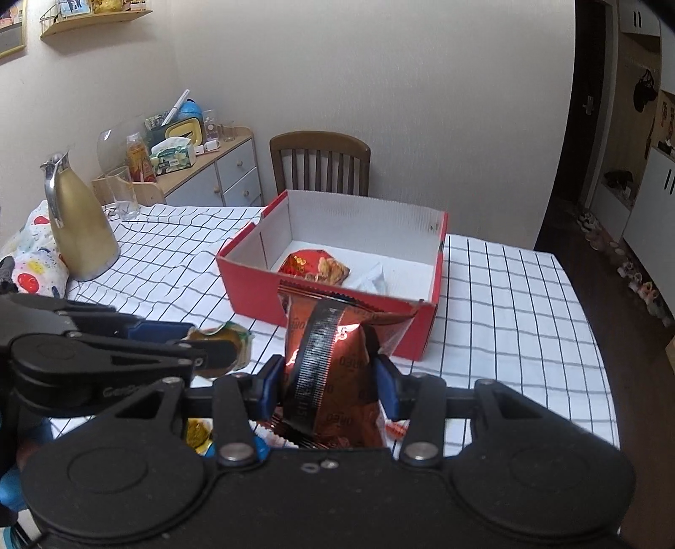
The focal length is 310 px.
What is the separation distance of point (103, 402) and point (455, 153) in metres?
1.265

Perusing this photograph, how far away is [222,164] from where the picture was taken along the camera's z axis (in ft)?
3.429

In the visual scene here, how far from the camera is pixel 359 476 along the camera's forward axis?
0.051 meters

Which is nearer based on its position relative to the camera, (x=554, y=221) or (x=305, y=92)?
(x=305, y=92)

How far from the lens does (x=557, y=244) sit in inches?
73.60

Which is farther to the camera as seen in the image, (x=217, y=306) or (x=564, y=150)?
(x=564, y=150)

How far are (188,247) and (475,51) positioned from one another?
3.636 ft

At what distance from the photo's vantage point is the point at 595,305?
1.405 meters

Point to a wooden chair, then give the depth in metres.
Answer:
[321, 165], 1.233 metres

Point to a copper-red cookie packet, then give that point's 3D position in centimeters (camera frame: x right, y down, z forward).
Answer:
(338, 359), at (0.3, 2.8, 12.2)

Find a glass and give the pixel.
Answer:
(122,194)

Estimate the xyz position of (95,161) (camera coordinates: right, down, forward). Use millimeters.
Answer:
(-809, -435, 790)

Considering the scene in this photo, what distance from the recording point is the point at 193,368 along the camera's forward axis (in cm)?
13.5

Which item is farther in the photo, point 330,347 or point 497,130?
point 497,130

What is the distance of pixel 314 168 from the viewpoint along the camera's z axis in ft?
4.116

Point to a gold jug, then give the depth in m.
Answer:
[80,228], 0.491 m

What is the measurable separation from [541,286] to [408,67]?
898mm

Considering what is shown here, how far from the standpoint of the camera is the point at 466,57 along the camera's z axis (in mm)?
807

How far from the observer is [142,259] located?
58.6 centimetres

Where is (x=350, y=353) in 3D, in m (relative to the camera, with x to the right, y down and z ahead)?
(0.008, 0.026, 0.124)

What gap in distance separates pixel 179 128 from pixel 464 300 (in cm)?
111.6
